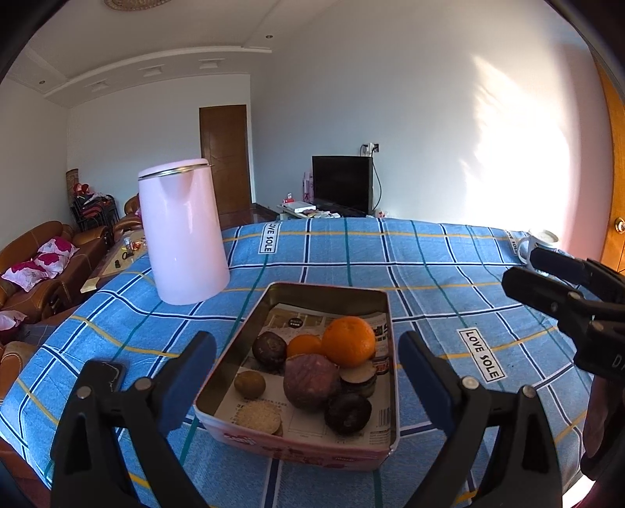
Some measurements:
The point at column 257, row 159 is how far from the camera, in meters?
Around 3.935 m.

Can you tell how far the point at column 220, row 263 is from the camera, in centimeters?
37.5 cm.

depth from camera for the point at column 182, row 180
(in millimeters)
Approximately 276 mm.

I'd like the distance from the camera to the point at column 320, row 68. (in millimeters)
1808 mm from the camera.

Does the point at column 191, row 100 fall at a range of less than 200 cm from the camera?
No

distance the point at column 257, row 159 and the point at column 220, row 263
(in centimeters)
Looks like 411.8 cm.

